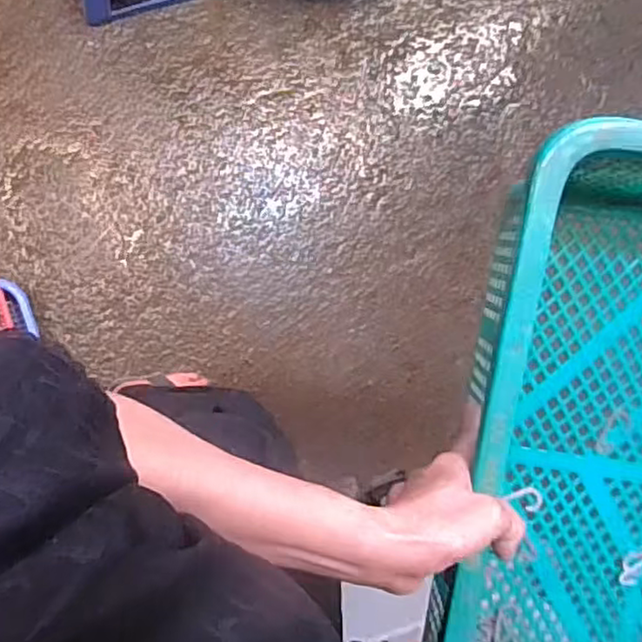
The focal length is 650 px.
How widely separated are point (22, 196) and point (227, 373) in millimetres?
566

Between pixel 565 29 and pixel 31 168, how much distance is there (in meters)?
1.208

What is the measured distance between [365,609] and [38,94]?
45.39 inches

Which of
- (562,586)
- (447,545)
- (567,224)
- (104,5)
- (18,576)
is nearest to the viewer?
(18,576)

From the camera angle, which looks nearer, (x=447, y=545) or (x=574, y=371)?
(x=447, y=545)

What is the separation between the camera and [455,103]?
1450 mm

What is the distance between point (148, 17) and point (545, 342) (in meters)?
1.147

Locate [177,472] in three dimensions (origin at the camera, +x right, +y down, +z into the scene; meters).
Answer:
(-0.076, 0.078, 0.330)

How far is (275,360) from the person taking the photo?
1.410 m

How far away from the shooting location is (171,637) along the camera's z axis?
0.561 ft

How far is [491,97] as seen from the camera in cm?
148.0

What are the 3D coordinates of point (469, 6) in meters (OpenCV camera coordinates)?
(0.318, -0.696, 1.461)

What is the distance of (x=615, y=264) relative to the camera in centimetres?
52.1

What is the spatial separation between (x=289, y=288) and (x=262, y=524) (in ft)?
3.512

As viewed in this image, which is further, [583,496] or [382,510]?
[583,496]

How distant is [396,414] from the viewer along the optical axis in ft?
4.831

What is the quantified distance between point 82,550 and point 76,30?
1375 millimetres

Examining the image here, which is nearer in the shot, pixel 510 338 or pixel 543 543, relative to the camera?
pixel 510 338

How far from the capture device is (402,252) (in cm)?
145.8

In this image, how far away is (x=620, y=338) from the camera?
53.1 cm

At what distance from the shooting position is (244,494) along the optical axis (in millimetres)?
346

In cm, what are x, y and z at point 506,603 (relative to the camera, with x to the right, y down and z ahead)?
(14.6, 22.8, 56.1)

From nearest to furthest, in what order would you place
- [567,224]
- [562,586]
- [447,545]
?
[447,545] → [567,224] → [562,586]
